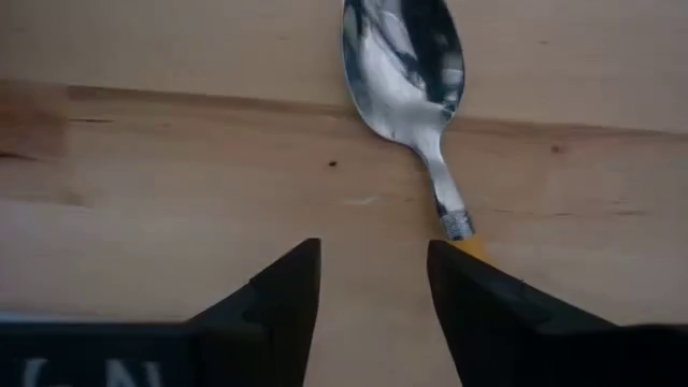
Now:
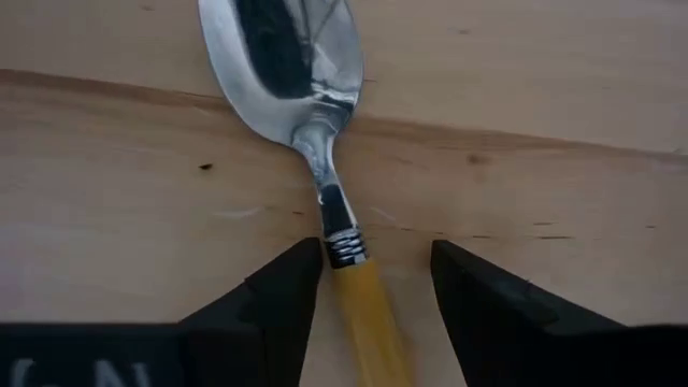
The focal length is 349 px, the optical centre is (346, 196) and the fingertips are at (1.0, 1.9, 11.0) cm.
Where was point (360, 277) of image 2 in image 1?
[469, 248]
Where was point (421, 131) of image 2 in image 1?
[510, 128]
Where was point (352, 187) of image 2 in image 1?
[457, 176]
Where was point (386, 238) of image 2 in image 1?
[485, 218]
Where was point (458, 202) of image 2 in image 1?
[544, 186]
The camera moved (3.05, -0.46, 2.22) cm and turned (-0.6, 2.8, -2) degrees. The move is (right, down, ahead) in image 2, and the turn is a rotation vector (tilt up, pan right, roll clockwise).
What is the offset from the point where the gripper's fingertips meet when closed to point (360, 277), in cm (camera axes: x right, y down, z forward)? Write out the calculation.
Match in image 1: (469, 248)
Lens distortion: small
Corrected for the turn = (469, 248) rotated by (0.6, -2.8, 2) degrees = (448, 247)
Shift in x = 448 − 360 = 88 px
Pixels from centre = 448 − 346 = 102 px
Depth = (focal length × move right − pixels from centre × move ahead) ÷ shift = (349 × 3.05 − 102 × 2.22) ÷ 88 = (1064.45 − 226.44) ÷ 88 = 838.01 ÷ 88 = 9.5 cm
Right of the camera = (x − centre x) × depth ÷ focal length = (360 − 346) × 9.5 ÷ 349 = 0.4 cm
Down from the camera = (y − centre y) × depth ÷ focal length = (277 − 196) × 9.5 ÷ 349 = 2.2 cm
From the fingertips = (right, down, depth) − fingertips = (0.4, 2.2, 9.5) − (1.0, 1.9, 11.0) = (-0.6, 0.3, -1.5) cm
Between the fingers? yes
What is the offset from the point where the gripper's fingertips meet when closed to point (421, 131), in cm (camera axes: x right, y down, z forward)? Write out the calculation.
Match in image 1: (510, 128)
Lens distortion: small
Corrected for the turn = (510, 128) rotated by (0.6, -2.8, 2) degrees = (492, 131)
Shift in x = 492 − 421 = 71 px
Pixels from centre = 492 − 346 = 146 px
Depth = (focal length × move right − pixels from centre × move ahead) ÷ shift = (349 × 3.05 − 146 × 2.22) ÷ 71 = (1064.45 − 324.12) ÷ 71 = 740.33 ÷ 71 = 10.4 cm
Right of the camera = (x − centre x) × depth ÷ focal length = (421 − 346) × 10.4 ÷ 349 = 2.2 cm
Down from the camera = (y − centre y) × depth ÷ focal length = (131 − 196) × 10.4 ÷ 349 = -1.9 cm
From the fingertips = (right, down, depth) − fingertips = (2.2, -1.9, 10.4) − (1.0, 1.9, 11.0) = (1.2, -3.8, -0.6) cm
Between the fingers? no
